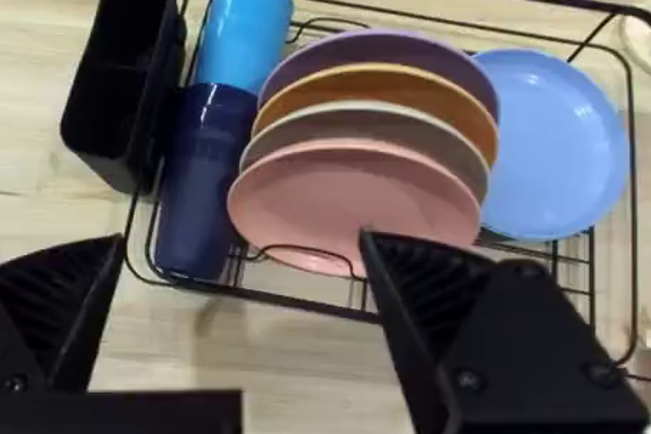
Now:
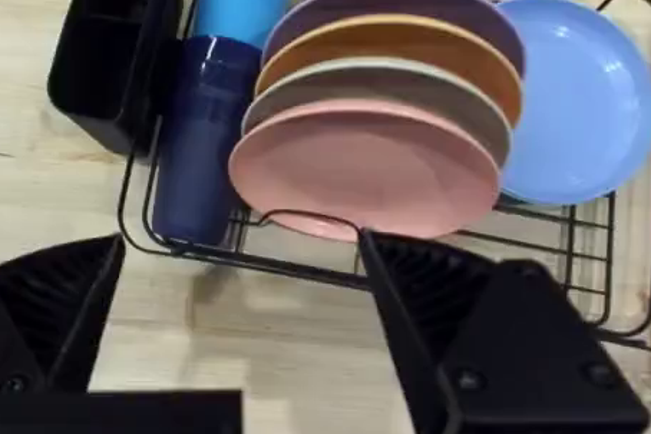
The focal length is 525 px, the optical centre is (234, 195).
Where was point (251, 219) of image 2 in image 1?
[248, 255]
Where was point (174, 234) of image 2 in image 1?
[175, 268]
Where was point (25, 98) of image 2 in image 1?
[35, 141]
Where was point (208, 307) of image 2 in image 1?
[207, 341]
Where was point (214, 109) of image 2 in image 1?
[213, 150]
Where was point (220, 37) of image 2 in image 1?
[219, 85]
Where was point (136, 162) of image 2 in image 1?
[140, 200]
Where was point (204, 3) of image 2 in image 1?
[204, 54]
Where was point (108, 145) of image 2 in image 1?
[113, 183]
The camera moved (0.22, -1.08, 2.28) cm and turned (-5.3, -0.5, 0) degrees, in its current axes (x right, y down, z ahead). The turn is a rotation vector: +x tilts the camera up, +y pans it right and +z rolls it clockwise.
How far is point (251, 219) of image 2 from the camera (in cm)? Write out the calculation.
Match in image 1: (248, 255)
Lens distortion: small
Corrected for the turn = (248, 255) rotated by (5.3, 0.5, 0) degrees = (252, 206)
Parallax in y = 206 - 219 = -13 px
Pixels from centre = 206 - 195 = 11 px
Depth = (focal length · move down - pixels from centre · move ahead) / parallax = (525 · (-1.08) - 11 · 2.28) / (-13) = (-567 - 25.08) / (-13) = -592.08 / (-13) = 45.5 cm
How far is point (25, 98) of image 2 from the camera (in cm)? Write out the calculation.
Match in image 1: (35, 141)
Lens distortion: small
Corrected for the turn = (35, 141) rotated by (5.3, 0.5, 0) degrees = (37, 92)
Parallax in x = 37 - 25 = 12 px
Pixels from centre = 37 - 234 = -197 px
Depth = (focal length · move right - pixels from centre · move ahead) / parallax = (525 · 0.22 - (-197) · 2.28) / 12 = (115.5 - (-449.16)) / 12 = 564.66 / 12 = 47.1 cm
